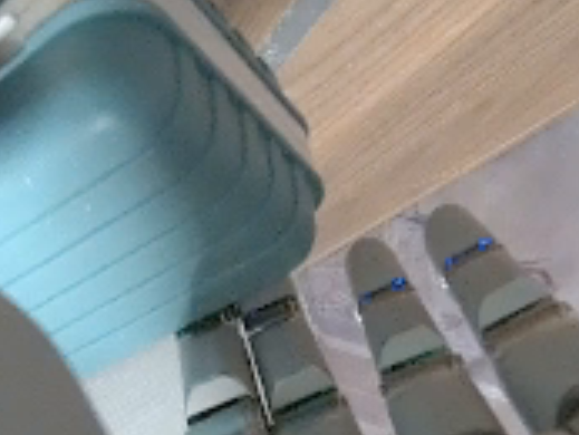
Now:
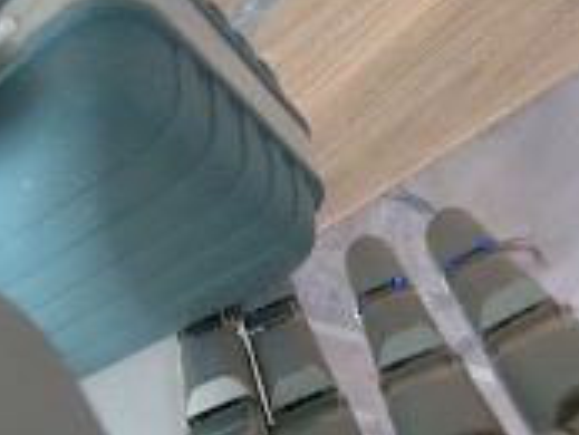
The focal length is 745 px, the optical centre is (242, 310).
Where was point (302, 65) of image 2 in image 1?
[320, 101]
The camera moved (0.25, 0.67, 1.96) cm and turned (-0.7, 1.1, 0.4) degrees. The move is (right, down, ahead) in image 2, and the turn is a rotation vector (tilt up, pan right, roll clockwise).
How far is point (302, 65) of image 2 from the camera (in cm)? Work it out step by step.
In image 1: (320, 101)
Lens distortion: small, but non-square pixels can throw off triangulation
Depth by eye ≈ 37.4 cm
